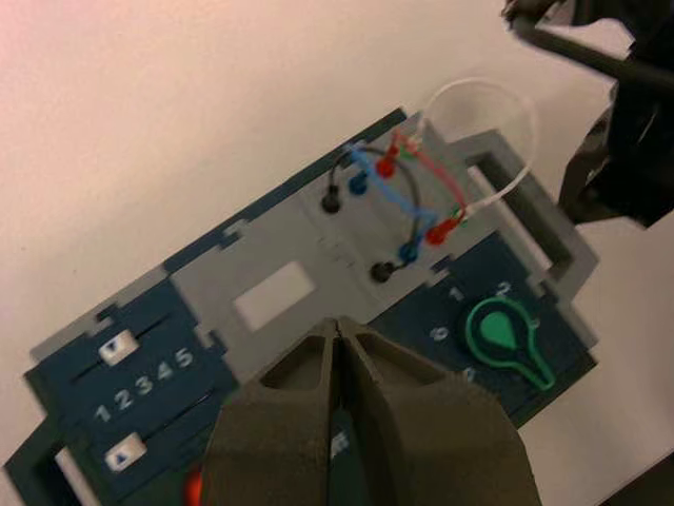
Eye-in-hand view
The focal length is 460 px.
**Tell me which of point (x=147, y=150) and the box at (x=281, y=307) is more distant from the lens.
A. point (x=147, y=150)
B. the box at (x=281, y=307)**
A. point (x=147, y=150)

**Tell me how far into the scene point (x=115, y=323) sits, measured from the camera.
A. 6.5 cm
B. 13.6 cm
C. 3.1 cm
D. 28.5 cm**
D. 28.5 cm

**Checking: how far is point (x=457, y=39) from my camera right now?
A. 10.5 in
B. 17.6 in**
B. 17.6 in

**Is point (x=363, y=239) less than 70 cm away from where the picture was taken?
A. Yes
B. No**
A. Yes

